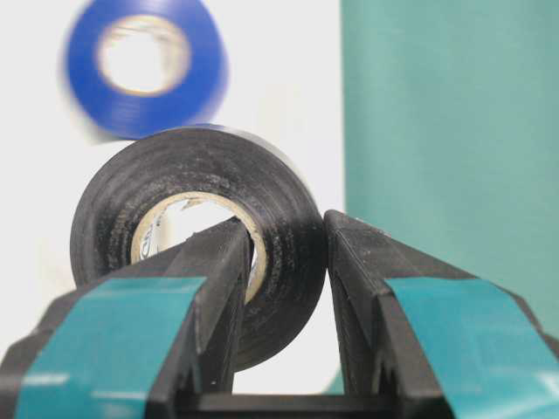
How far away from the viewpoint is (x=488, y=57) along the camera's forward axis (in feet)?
0.809

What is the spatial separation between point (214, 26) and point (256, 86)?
0.106 ft

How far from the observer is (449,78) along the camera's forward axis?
0.247 m

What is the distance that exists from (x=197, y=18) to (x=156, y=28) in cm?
2.0

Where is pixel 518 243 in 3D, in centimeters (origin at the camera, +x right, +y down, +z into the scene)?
(10.4, 1.6, 23.2)

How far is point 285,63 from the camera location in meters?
0.252

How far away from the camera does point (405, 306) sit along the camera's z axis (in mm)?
90

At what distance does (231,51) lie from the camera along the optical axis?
0.840 ft

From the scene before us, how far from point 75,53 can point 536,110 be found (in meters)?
0.202

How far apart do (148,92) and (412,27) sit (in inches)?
4.80

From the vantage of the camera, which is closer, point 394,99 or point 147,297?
point 147,297

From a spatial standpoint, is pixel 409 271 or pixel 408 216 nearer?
pixel 409 271

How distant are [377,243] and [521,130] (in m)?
0.148

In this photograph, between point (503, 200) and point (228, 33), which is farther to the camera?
point (228, 33)

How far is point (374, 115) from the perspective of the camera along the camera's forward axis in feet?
0.810

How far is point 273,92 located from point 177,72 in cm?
4.4

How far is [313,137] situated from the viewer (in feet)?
0.807

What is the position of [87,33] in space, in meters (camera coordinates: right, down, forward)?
(-0.080, -0.076, 0.243)

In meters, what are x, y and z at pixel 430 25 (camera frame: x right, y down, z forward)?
(0.072, -0.082, 0.251)

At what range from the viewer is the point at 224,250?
0.129 meters

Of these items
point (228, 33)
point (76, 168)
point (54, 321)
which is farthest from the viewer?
point (228, 33)

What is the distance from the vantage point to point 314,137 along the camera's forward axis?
24.6 cm

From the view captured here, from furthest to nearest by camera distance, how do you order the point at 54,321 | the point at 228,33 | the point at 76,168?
1. the point at 228,33
2. the point at 76,168
3. the point at 54,321
